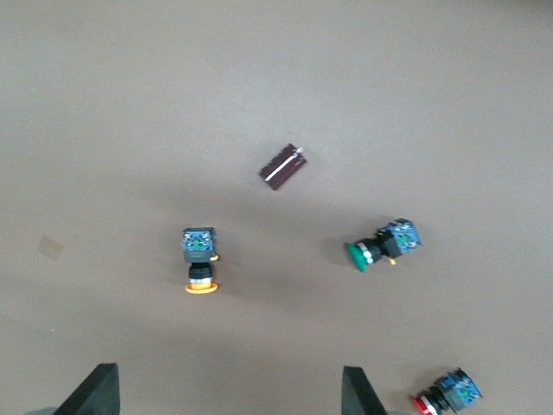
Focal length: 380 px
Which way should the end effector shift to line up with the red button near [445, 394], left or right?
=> right
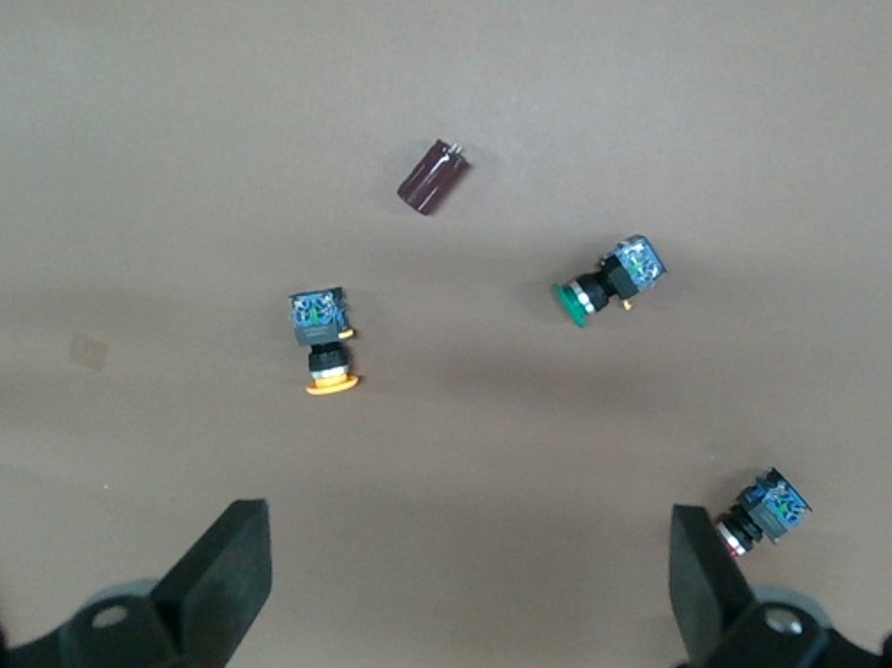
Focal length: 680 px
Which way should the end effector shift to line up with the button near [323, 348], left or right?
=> left
